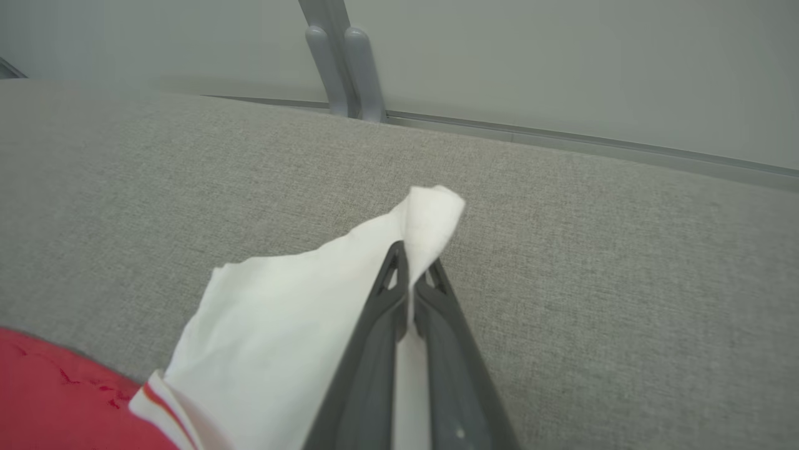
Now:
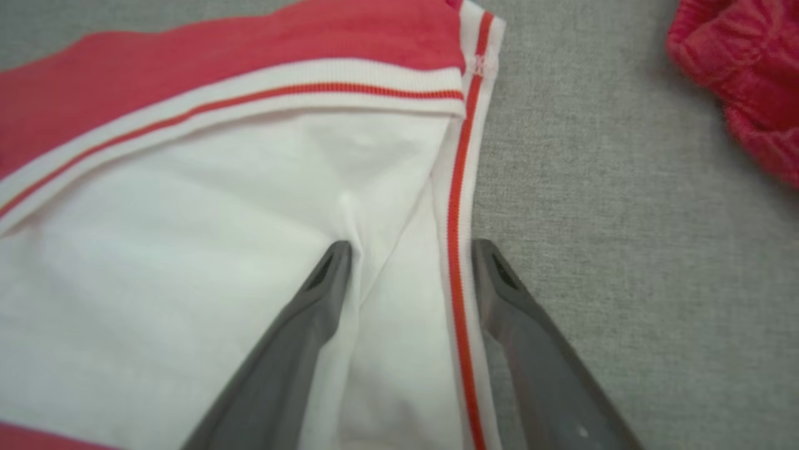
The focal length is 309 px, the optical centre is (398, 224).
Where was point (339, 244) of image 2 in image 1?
moved
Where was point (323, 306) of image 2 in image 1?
moved
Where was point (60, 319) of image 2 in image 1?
out of view
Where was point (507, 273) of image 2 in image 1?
on the gripper
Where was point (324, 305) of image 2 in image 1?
moved
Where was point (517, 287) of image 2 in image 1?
on the gripper
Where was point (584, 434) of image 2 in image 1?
on the gripper
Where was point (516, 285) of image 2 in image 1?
on the gripper
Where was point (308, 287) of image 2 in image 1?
on the gripper
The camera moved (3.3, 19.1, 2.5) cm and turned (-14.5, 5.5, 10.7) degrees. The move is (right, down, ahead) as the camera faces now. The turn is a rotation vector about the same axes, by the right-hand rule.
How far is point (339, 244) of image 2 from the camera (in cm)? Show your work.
In image 1: it moved, so can't triangulate
Estimated depth ≈ 9.6 cm
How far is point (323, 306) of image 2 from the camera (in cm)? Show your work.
In image 1: it moved, so can't triangulate
Estimated depth ≈ 7.7 cm
